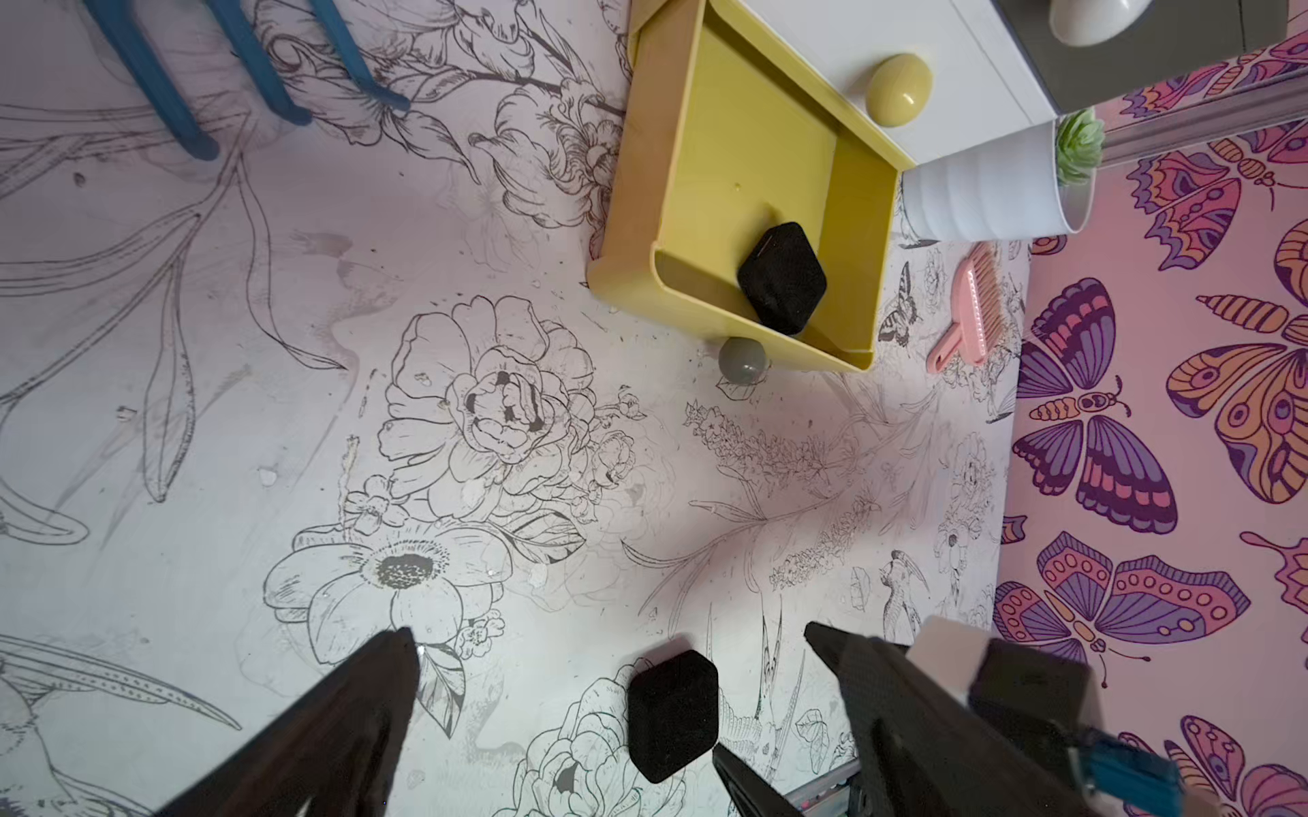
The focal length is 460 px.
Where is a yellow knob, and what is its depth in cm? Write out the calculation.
Location: (901, 77)
Edges: (870, 80), (926, 100)
Size in pixels = sqrt((926 - 870)^2 + (100 - 80)^2) = 59 px
Actual size ≈ 2.8 cm
Depth = focal length * actual size / size in pixels = 460 * 2.8 / 59 = 21.8 cm
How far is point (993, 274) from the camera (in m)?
0.564
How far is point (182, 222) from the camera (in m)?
0.163
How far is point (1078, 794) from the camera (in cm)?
18.1
